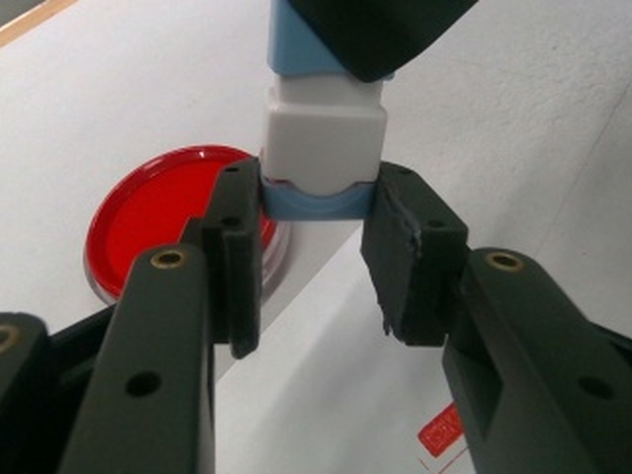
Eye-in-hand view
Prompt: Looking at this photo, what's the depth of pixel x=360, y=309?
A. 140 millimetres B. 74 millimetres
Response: A. 140 millimetres

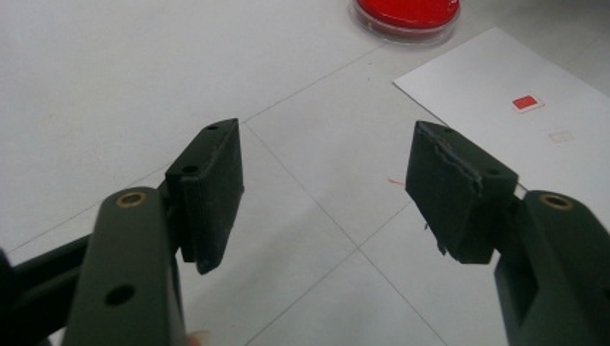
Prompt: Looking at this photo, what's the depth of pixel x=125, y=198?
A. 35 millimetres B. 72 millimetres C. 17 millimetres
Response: B. 72 millimetres

